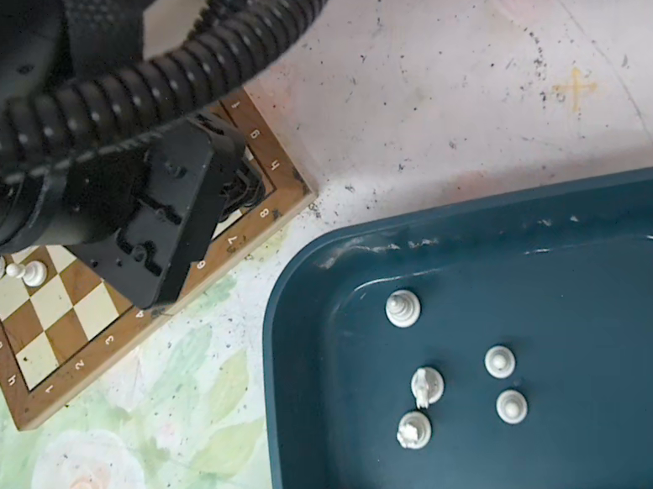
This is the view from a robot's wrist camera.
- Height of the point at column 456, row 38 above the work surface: 0.000 meters
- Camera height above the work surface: 0.338 meters
